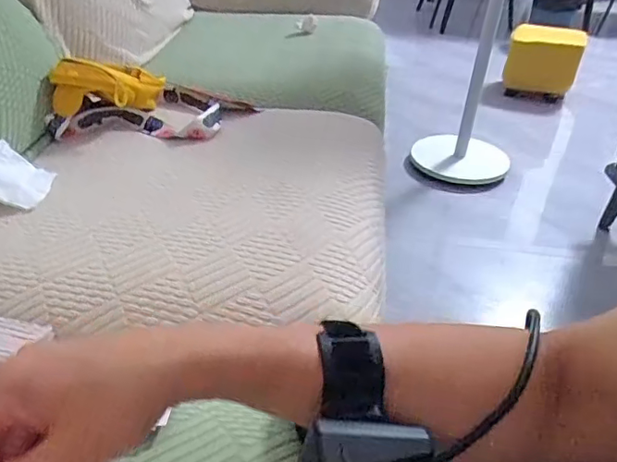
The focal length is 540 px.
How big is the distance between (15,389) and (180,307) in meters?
0.25

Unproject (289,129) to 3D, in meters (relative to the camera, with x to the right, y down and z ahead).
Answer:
(-0.035, -0.177, 0.943)

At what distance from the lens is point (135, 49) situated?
1118mm

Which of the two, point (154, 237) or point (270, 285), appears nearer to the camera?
point (270, 285)

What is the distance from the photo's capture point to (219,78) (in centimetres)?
130.3

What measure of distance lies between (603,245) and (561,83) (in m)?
1.27

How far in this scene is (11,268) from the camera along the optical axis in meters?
0.55

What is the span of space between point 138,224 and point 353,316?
0.889ft

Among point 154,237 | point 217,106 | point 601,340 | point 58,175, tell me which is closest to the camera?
point 601,340

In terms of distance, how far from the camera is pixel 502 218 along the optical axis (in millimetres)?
1502

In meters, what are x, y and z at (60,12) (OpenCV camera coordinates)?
(-0.447, -0.395, 0.945)

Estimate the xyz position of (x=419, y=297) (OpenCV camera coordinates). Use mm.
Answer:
(245, 147, 1213)

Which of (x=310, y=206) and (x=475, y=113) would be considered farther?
(x=475, y=113)

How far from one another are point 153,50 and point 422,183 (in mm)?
822

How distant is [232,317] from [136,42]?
830 millimetres

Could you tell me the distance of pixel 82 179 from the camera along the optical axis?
2.278 feet

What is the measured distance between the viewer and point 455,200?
5.009 ft

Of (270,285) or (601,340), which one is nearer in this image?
(601,340)

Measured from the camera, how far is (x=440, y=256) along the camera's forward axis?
1.32m

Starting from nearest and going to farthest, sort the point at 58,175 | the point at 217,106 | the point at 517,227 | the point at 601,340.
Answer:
the point at 601,340, the point at 58,175, the point at 217,106, the point at 517,227

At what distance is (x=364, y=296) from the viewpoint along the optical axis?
54.9cm

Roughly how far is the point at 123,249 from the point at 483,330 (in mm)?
388

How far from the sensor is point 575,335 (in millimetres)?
342
